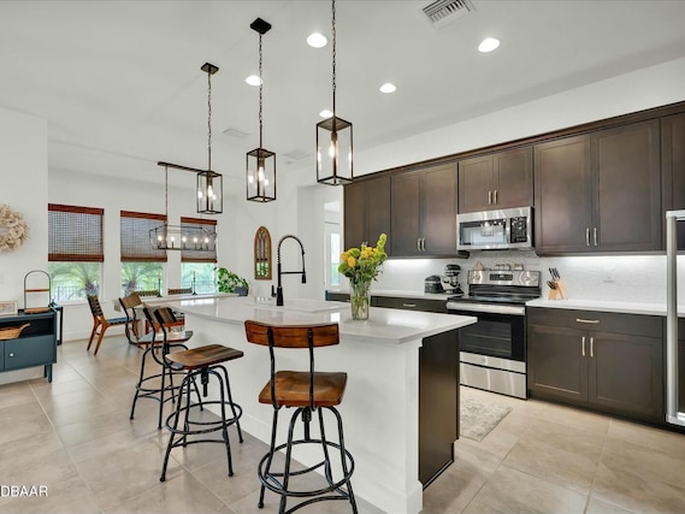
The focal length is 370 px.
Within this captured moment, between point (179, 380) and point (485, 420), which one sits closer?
point (485, 420)

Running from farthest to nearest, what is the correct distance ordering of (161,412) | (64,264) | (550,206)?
(64,264)
(550,206)
(161,412)

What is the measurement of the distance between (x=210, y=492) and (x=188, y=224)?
671 centimetres

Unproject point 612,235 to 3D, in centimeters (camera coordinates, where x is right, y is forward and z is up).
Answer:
(240, 329, 19)

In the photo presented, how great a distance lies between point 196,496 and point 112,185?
6.58 m

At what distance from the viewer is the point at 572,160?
3.52 m

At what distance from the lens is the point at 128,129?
15.1 ft

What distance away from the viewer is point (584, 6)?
2.47m

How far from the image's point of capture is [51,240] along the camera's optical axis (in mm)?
6232

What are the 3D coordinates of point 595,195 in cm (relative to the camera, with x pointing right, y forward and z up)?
(232, 338, 56)

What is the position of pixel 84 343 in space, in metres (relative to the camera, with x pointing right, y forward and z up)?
(-4.41, 6.18, -1.48)

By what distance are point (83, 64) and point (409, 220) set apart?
3735 mm

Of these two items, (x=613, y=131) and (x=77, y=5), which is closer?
(x=77, y=5)

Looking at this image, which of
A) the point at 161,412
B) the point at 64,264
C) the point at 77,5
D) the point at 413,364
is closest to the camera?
the point at 413,364

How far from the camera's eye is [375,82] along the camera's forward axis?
3500 mm

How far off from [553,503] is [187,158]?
239 inches

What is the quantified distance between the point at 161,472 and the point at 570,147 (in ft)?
14.1

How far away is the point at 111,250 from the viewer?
686 centimetres

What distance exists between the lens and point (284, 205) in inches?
266

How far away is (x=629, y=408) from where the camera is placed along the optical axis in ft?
9.94

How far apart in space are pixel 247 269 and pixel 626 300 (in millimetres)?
6794

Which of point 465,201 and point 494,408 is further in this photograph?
point 465,201

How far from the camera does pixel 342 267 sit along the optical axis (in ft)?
7.62
